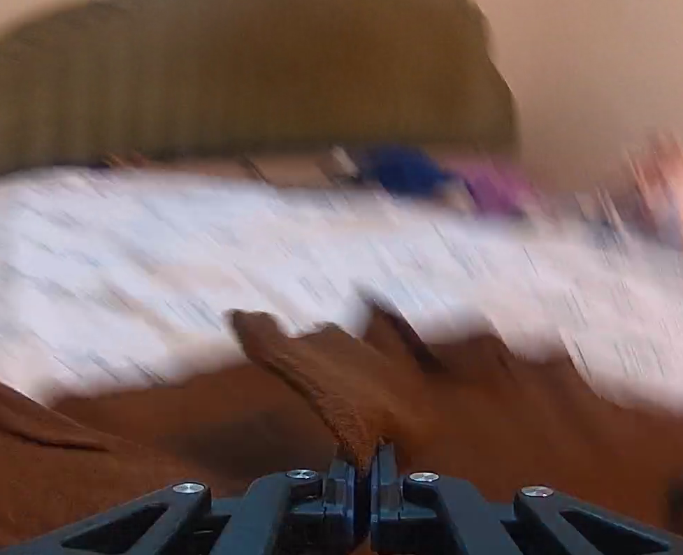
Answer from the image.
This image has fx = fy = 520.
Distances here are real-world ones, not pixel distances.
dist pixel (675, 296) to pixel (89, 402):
0.576 meters
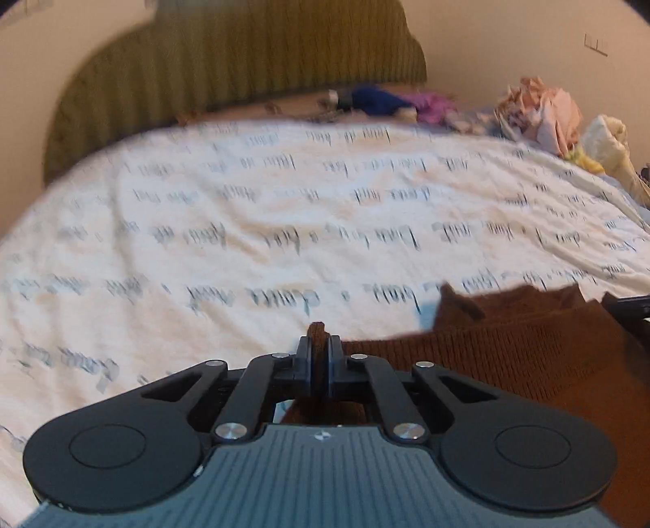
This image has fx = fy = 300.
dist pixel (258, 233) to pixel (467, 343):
0.173 meters
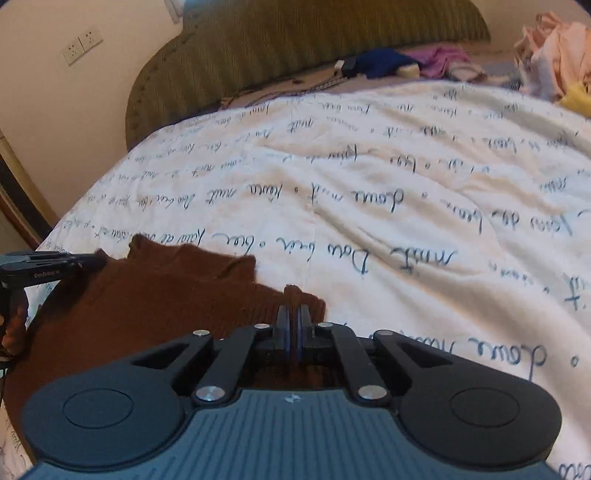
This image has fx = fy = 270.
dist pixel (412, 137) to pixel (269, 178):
0.164 meters
